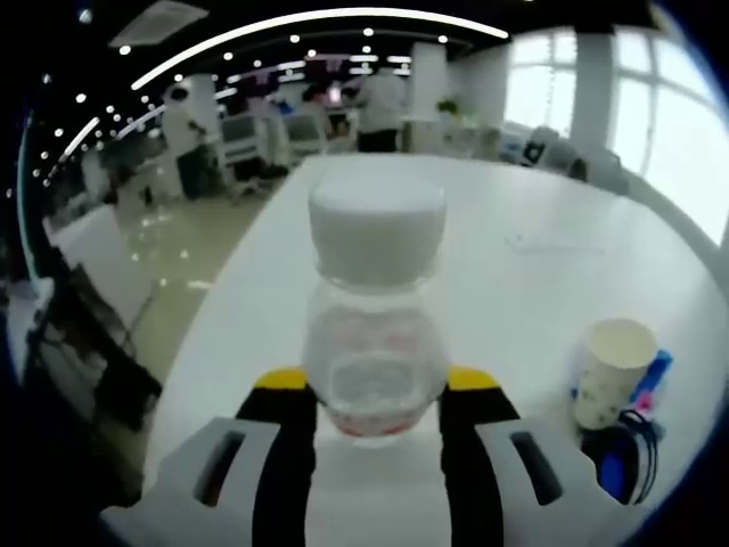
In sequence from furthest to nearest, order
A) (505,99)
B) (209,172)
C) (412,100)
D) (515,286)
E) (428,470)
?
(412,100)
(505,99)
(209,172)
(515,286)
(428,470)

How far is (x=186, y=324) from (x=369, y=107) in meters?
2.271

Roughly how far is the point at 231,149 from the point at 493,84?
456.5 cm

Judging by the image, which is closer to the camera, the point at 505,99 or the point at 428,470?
the point at 428,470

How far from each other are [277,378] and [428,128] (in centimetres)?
294.7

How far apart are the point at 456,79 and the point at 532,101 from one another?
2.174 m

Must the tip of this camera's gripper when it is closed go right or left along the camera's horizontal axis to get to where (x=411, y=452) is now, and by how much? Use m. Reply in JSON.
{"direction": "right", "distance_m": 0.031}

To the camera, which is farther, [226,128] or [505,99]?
[505,99]

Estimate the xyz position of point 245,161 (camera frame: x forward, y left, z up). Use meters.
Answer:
(2.108, 1.332, 1.113)

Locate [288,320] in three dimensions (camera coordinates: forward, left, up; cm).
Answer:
(23.4, 8.6, -5.4)

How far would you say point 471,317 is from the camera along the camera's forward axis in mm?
238

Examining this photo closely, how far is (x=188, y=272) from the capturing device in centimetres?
153.0

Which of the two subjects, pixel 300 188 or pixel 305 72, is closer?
pixel 300 188

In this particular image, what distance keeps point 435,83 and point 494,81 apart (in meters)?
1.336

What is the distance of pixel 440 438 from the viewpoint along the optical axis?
5.70 inches

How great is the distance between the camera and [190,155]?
2.013 meters

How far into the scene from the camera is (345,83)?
2203mm

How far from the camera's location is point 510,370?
0.185 meters

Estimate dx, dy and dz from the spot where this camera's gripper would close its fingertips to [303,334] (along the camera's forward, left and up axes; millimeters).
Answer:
(98, 65, -14)

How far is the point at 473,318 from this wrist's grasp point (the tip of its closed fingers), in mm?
156

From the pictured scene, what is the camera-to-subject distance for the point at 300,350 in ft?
0.682

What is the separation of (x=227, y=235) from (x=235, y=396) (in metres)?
2.179

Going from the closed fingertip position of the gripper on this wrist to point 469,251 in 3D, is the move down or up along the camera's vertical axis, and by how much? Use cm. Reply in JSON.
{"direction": "up", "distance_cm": 7.5}

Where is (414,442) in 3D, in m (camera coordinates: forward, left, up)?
(0.144, -0.030, -0.129)

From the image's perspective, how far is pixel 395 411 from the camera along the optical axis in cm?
7.5

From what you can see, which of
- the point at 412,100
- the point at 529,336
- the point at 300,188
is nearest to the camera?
the point at 529,336

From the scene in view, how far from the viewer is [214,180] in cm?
272.9
